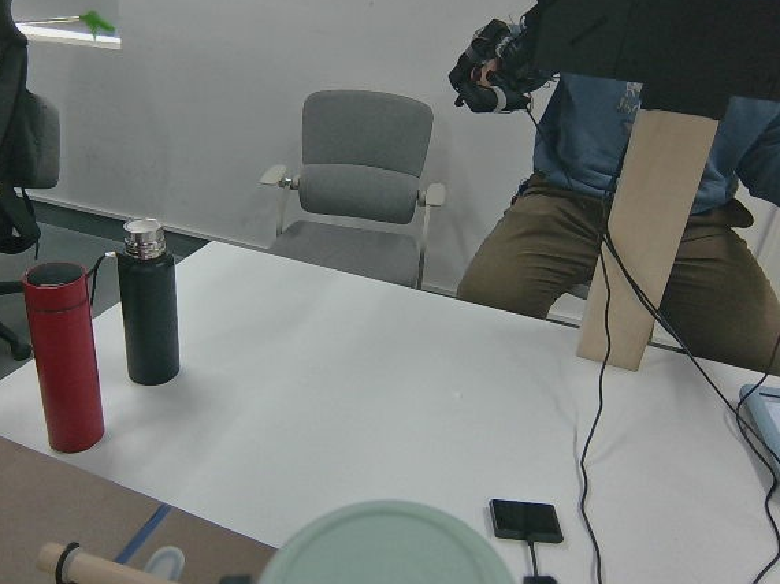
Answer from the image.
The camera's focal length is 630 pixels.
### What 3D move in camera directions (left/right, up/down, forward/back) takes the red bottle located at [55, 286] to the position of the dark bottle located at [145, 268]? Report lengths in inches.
right: 1.9 inches / up: 0.6 inches / forward: 5.6 inches

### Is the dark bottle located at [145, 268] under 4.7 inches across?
yes

